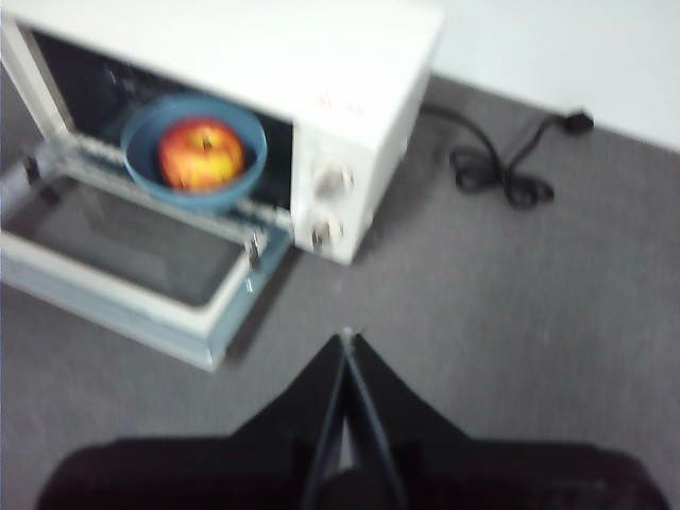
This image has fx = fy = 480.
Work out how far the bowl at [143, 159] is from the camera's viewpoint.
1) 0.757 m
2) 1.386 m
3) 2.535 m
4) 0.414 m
4
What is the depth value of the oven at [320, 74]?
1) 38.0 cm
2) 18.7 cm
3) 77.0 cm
1
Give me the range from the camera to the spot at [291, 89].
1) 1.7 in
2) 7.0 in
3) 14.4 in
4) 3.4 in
3
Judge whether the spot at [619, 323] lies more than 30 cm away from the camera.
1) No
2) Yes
2
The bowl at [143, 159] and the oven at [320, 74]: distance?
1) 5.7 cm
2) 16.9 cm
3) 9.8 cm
2
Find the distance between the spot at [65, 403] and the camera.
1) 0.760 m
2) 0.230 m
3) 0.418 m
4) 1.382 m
3
